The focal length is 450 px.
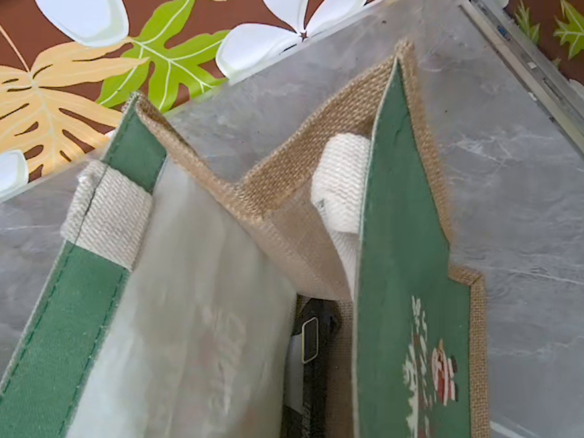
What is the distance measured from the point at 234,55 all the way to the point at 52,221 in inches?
11.60

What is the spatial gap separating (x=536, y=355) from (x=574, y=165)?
0.542 ft

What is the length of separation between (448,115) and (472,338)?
0.216 m

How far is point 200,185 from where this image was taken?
0.275 metres

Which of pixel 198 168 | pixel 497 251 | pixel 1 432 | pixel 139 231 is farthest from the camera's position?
pixel 497 251

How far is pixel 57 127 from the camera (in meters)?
0.617

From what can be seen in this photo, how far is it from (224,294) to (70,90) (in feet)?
1.356

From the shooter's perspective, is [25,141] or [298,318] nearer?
[298,318]

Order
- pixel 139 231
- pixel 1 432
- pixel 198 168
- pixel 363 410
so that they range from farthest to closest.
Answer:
pixel 198 168
pixel 139 231
pixel 1 432
pixel 363 410

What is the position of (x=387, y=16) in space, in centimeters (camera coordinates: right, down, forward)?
(12.0, -23.2, 54.6)

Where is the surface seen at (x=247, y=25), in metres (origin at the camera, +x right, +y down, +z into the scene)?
(-0.052, -0.225, 0.574)

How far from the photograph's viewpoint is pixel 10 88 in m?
0.563

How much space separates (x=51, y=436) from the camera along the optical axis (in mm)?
190

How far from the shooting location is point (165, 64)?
0.589m

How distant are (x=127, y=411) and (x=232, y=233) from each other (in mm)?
122

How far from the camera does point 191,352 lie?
0.258 meters

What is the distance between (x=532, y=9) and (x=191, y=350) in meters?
0.496

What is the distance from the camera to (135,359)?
0.222 m

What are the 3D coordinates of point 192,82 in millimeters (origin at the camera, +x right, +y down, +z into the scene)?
(-127, -167, 615)

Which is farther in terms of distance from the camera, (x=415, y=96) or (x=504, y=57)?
(x=504, y=57)

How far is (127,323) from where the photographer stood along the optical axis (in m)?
0.222

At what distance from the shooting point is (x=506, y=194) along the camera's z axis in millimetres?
387
